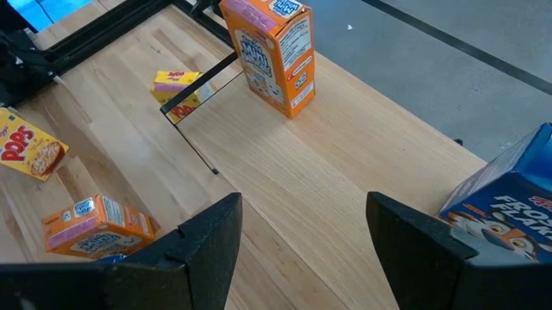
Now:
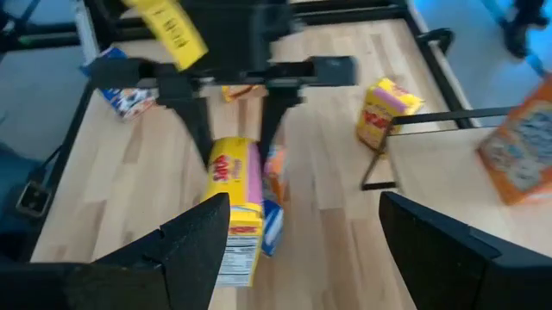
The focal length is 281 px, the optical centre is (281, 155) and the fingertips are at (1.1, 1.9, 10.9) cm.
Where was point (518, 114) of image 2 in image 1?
[239, 49]
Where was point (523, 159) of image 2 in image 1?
[266, 80]
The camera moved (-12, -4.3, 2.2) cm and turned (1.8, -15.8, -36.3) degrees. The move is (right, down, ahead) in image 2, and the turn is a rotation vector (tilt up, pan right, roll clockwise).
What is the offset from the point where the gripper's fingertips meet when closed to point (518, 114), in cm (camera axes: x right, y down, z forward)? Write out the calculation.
Same point in image 1: (239, 49)
Lens distortion: small
Without the rotation = (239, 49) rotated by (-1.8, 15.8, 36.3) degrees = (382, 75)
Shift in x = 382 - 518 = -136 px
Pixels from centre = 382 - 281 = 101 px
Depth = (focal length · move right - pixels from centre · move ahead) / shift = (281 · (-12) - 101 · 2.2) / (-136) = (-3372 - 222.2) / (-136) = -3594.2 / (-136) = 26.4 cm
Right of the camera ≈ 22.6 cm
Down from the camera ≈ -3.9 cm
From the fingertips = (right, down, depth) - fingertips = (22.6, -3.9, 26.4) - (1.1, 1.9, 10.9) = (21.5, -5.8, 15.5) cm
If I closed now, would that point be between the fingertips? no
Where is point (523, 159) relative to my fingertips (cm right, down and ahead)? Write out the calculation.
Same point in image 1: (266, 80)
Lens distortion: small
Without the rotation = (266, 80) rotated by (-1.8, 15.8, 36.3) degrees = (386, 116)
Shift in x = 386 - 523 = -137 px
Pixels from centre = 386 - 281 = 105 px
Depth = (focal length · move right - pixels from centre · move ahead) / shift = (281 · (-12) - 105 · 2.2) / (-137) = (-3372 - 231) / (-137) = -3603 / (-137) = 26.3 cm
Right of the camera ≈ 23.0 cm
Down from the camera ≈ 0.4 cm
From the fingertips = (right, down, depth) - fingertips = (23.0, 0.4, 26.3) - (1.1, 1.9, 10.9) = (21.9, -1.5, 15.4) cm
If I closed now, would that point be between the fingertips? no
